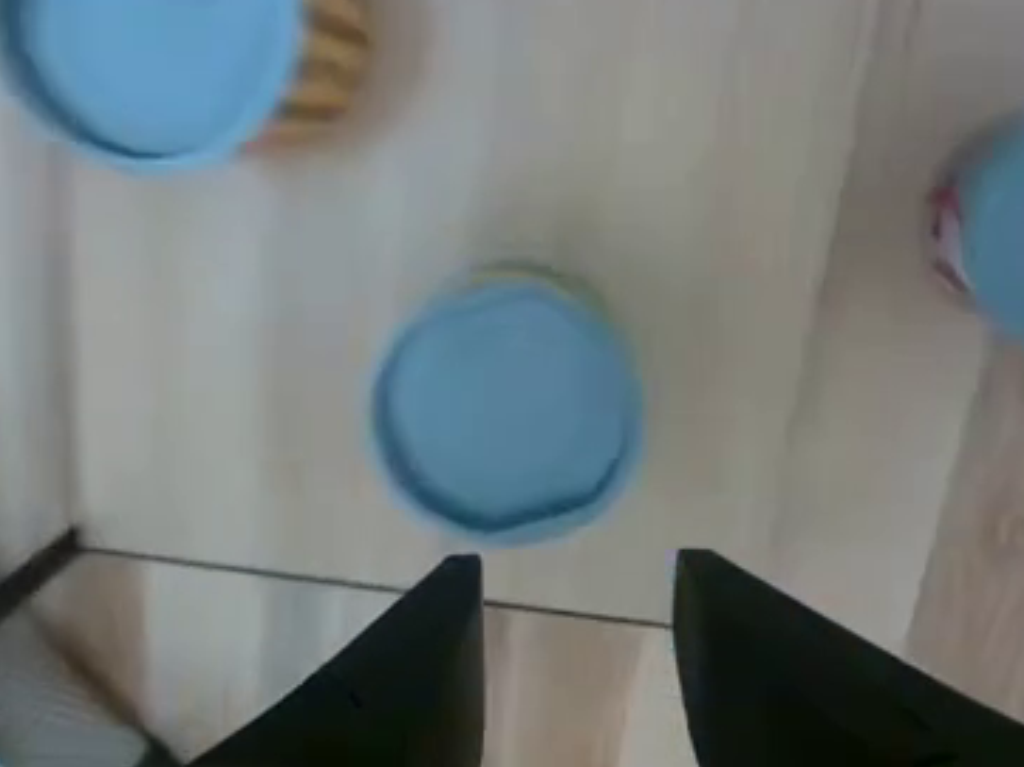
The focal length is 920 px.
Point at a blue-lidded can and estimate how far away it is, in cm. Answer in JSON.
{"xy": [507, 411], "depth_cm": 22.2}
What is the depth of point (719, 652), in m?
0.088
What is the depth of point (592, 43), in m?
0.220
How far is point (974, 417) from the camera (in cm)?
27.9
